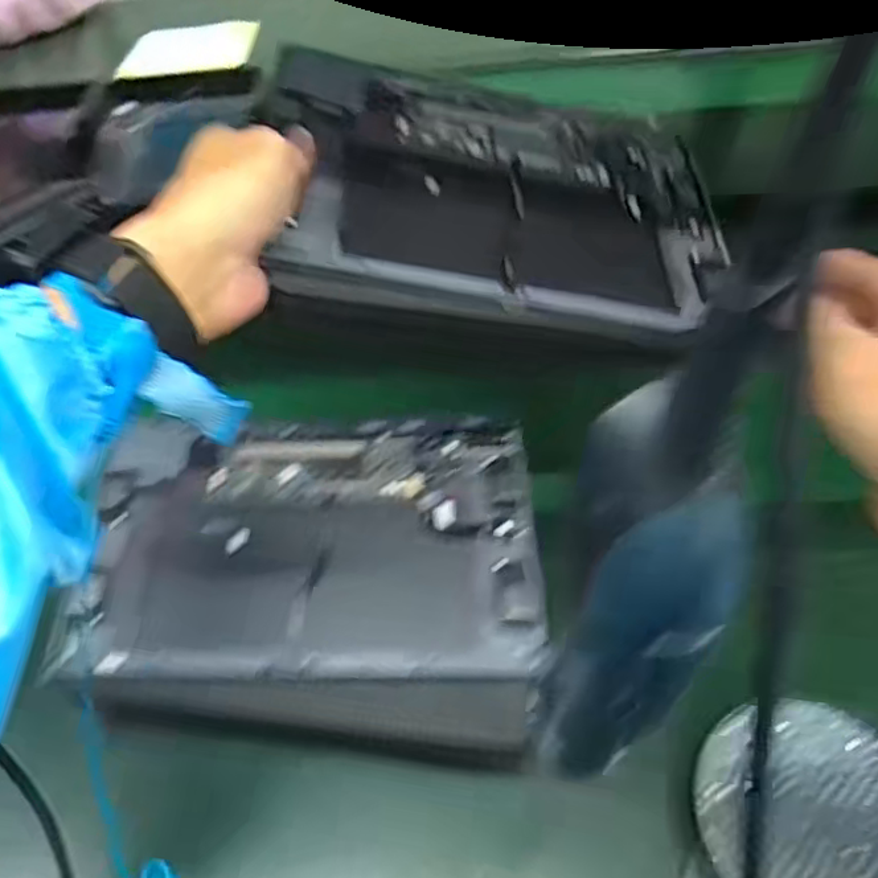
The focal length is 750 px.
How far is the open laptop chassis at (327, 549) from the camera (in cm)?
42.7
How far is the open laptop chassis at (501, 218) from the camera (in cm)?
40.5
